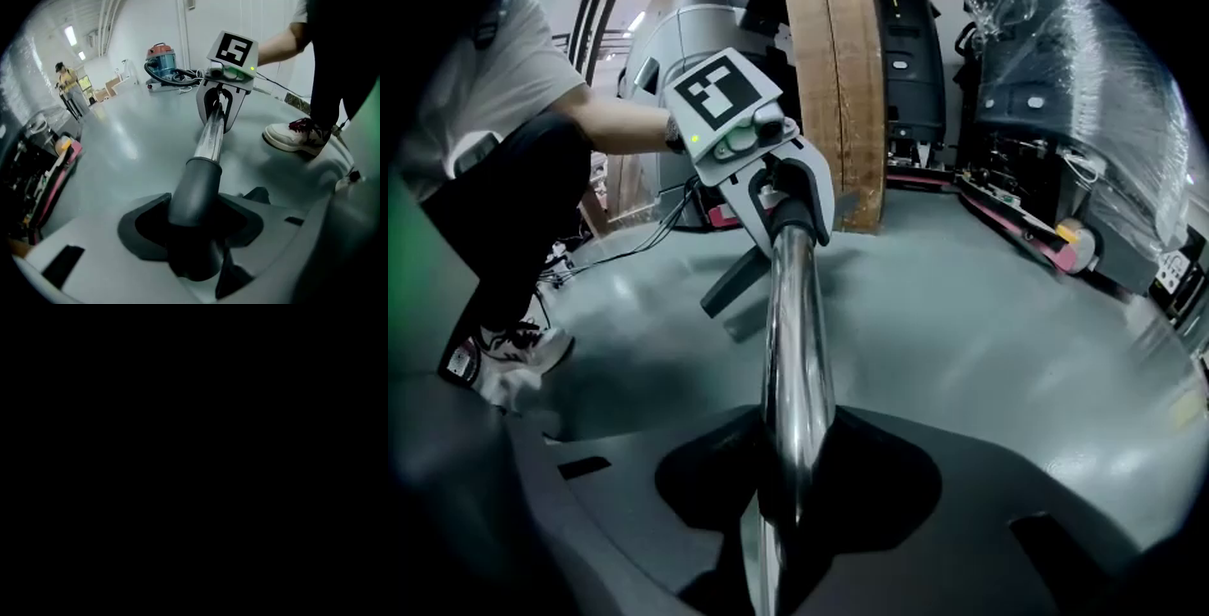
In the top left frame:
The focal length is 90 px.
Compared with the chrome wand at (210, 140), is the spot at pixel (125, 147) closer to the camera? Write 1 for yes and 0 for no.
0
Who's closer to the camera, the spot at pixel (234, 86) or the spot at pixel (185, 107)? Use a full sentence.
Of the spot at pixel (234, 86) and the spot at pixel (185, 107), nearest the camera position is the spot at pixel (234, 86).
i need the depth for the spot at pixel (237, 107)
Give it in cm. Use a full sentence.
The distance between the lens and the spot at pixel (237, 107) is 15.6 centimetres.
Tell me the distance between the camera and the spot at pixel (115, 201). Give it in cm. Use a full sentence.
From the lens, the spot at pixel (115, 201) is about 17.6 centimetres away.
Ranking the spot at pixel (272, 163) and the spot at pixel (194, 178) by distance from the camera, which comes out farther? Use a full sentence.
Of the spot at pixel (272, 163) and the spot at pixel (194, 178), the more remote from the camera is the spot at pixel (272, 163).
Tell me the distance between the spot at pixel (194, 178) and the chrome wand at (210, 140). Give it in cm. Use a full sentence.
The spot at pixel (194, 178) and the chrome wand at (210, 140) sit about 5.3 centimetres from each other.
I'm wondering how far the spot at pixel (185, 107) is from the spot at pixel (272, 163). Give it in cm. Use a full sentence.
The actual distance between the spot at pixel (272, 163) and the spot at pixel (185, 107) is close to 42.5 centimetres.
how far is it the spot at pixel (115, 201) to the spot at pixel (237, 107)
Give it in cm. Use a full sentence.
As the crow flies, the spot at pixel (115, 201) to the spot at pixel (237, 107) is 35.3 centimetres.
